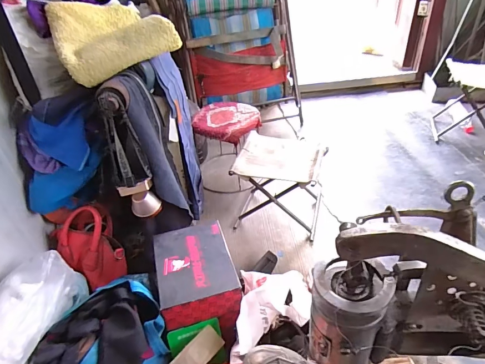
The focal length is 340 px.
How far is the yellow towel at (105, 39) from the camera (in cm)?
81.4
